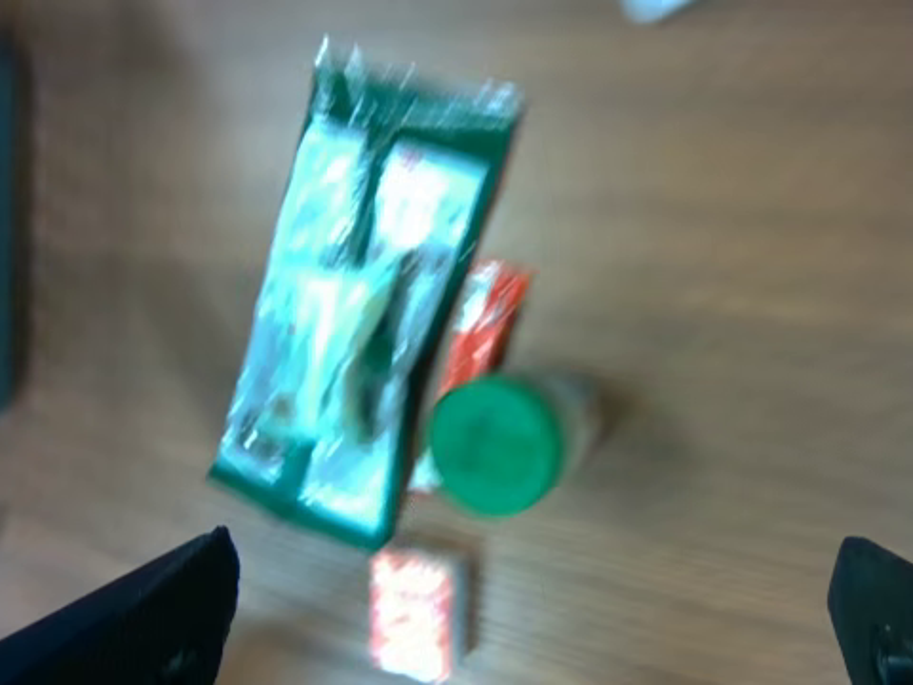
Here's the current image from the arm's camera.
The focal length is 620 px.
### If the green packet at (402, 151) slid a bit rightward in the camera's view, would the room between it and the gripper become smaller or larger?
smaller

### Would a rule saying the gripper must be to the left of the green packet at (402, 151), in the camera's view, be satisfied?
no

